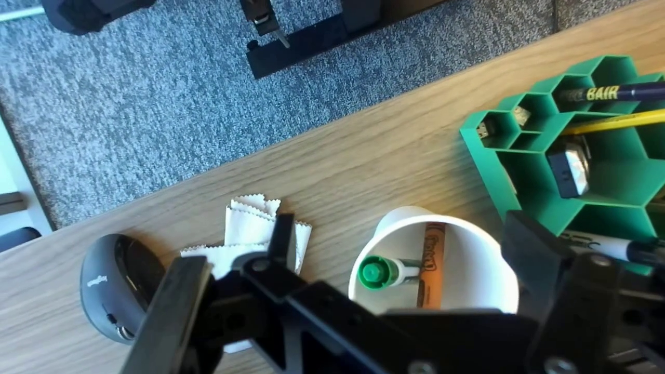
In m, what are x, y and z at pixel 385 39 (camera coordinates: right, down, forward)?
(0.142, -0.391, 1.009)

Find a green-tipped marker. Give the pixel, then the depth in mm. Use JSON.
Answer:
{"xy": [376, 272], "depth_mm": 198}

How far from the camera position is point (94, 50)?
1085 millimetres

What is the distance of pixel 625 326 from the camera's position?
0.108m

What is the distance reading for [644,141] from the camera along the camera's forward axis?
238 mm

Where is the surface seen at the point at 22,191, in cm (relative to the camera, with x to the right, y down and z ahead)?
(-92.7, 1.6, 114.3)

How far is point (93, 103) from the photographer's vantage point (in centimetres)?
110.3

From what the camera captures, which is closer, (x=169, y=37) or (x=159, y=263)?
(x=159, y=263)

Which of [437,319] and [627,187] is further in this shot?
[627,187]

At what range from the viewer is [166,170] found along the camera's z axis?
1104 mm

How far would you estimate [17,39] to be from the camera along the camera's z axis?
1.103 metres

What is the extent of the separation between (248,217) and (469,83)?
0.209 meters

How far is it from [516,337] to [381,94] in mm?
984

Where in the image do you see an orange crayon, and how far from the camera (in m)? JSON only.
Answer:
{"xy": [433, 259], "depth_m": 0.259}

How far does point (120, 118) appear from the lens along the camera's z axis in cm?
109.9

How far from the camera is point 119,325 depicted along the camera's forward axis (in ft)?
1.042

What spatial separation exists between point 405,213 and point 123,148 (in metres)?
1.077

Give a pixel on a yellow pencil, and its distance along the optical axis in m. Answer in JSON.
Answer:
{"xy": [618, 123], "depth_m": 0.227}

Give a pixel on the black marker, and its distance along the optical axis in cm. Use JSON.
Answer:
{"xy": [602, 245], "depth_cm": 22.8}

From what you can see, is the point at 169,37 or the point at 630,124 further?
the point at 169,37
